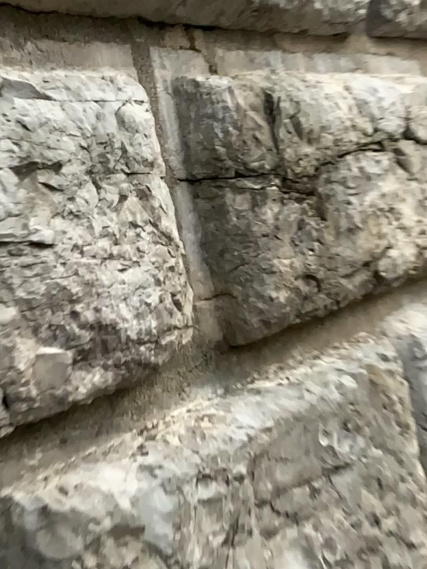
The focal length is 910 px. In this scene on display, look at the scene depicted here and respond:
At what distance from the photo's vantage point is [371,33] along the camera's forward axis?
62.3 inches

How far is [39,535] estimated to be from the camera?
907 millimetres

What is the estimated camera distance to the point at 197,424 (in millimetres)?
1098

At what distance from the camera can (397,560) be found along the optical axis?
1.34 metres

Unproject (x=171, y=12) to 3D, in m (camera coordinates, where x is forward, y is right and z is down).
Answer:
(1.16, -0.05, -0.35)

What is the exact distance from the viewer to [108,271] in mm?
953

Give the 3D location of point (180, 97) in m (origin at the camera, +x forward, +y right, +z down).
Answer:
(1.17, -0.04, -0.24)

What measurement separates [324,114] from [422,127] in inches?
12.9

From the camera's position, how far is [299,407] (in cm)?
118

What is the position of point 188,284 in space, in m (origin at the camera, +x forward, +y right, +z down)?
(1.14, -0.03, 0.00)

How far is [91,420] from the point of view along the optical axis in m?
1.04

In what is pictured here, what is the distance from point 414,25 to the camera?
5.33 ft

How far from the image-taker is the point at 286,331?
135 centimetres
